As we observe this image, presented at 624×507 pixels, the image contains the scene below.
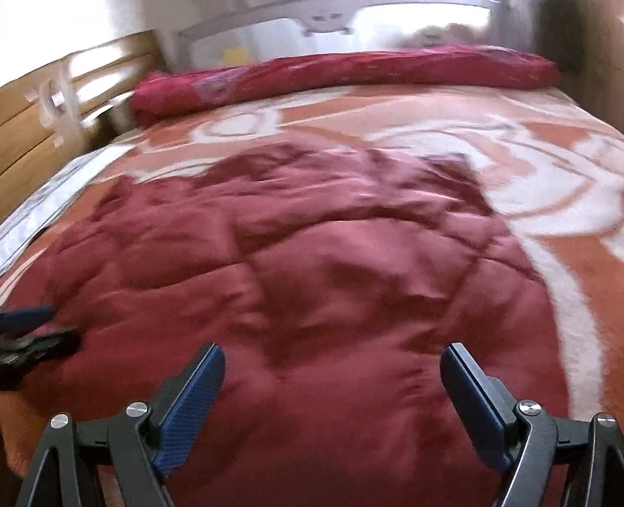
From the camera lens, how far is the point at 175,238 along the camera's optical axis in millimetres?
189

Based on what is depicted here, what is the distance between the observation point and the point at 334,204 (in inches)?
7.62

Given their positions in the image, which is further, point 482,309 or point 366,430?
point 482,309

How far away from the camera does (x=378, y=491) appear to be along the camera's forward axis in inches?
3.28

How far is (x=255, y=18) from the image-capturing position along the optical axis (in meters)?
1.33

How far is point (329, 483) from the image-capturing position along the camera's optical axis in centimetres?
8.8

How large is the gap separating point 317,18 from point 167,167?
1.27 m

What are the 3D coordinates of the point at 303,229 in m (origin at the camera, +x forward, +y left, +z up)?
(0.179, 0.005, 0.014)

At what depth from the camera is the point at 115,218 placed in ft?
0.85

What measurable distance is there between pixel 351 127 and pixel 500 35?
1356mm

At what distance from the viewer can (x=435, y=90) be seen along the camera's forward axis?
2.632ft

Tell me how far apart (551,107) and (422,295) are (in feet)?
2.97

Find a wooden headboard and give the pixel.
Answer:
(2, 130)

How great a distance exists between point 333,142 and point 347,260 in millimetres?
451

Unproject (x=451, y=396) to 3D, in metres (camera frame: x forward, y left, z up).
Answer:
(0.089, -0.047, -0.049)

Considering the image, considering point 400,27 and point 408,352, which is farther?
point 400,27

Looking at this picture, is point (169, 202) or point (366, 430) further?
point (169, 202)

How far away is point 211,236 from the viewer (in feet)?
0.60
